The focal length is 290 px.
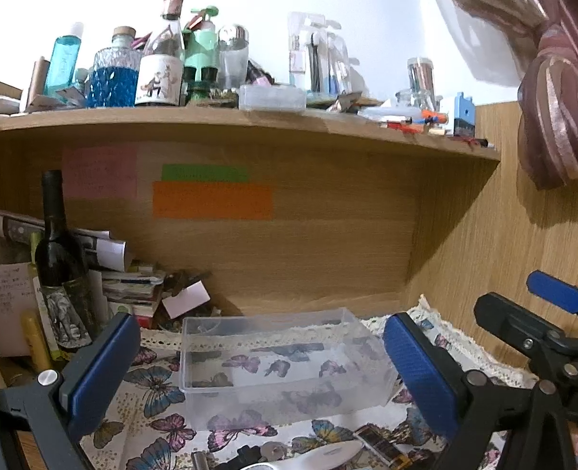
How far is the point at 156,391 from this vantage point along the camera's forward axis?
0.315 meters

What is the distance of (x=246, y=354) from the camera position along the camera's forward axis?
17.24 inches

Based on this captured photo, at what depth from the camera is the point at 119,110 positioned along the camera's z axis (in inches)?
8.80

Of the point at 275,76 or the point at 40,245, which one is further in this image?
the point at 275,76

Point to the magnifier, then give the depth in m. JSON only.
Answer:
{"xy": [290, 468], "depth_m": 0.210}

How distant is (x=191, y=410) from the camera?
258 millimetres

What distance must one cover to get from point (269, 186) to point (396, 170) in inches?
10.41

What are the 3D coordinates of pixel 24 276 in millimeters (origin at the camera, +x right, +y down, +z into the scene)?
(-364, 61, 281)

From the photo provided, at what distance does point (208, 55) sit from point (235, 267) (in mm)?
356

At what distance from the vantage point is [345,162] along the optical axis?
531 mm

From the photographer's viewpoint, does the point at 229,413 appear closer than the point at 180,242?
Yes

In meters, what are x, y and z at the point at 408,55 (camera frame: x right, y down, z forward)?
(0.280, -0.402, 0.535)

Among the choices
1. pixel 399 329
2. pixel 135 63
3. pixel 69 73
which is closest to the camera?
pixel 399 329

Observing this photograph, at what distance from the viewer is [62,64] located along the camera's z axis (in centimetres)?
25.9

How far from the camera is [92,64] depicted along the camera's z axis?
14.41 inches

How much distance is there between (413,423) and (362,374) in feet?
0.366

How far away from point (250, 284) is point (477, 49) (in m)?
0.659

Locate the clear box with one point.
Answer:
[286, 367]

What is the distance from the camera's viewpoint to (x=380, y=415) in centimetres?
31.6
